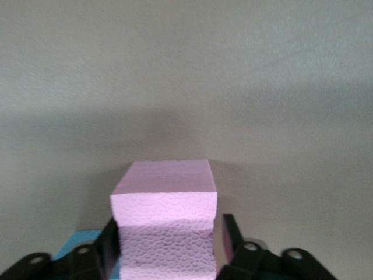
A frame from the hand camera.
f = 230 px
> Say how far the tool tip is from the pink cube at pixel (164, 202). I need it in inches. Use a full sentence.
The distance from the fingertips to the pink cube at pixel (164, 202) is 1.9 in.
